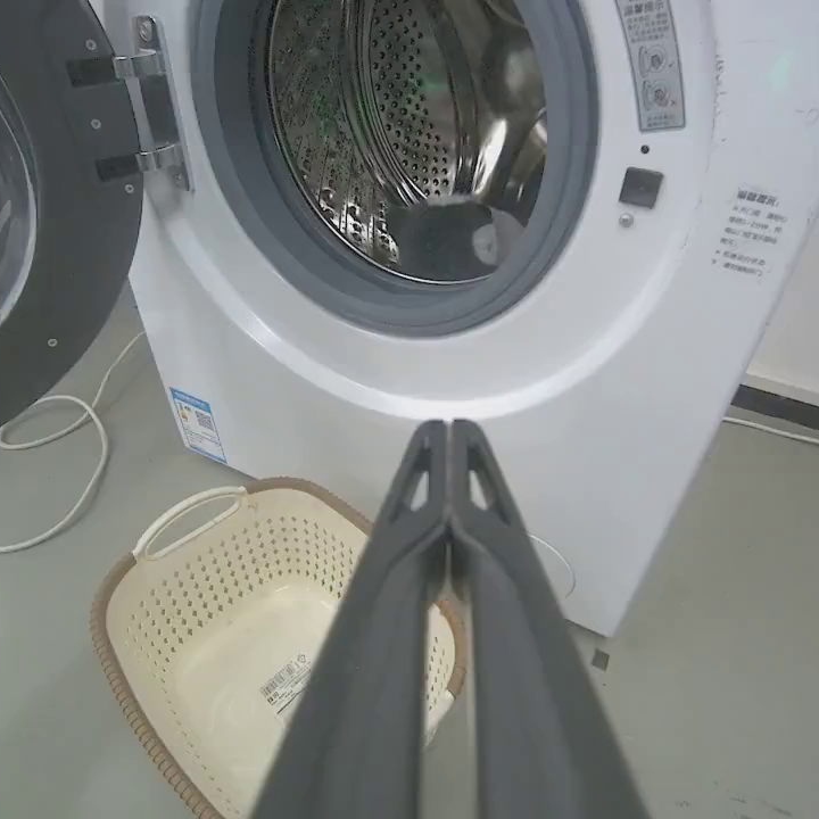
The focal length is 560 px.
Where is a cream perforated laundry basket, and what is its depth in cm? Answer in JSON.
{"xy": [217, 601], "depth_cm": 60.3}
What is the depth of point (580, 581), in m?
0.560
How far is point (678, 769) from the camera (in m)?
0.525
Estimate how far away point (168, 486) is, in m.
0.776
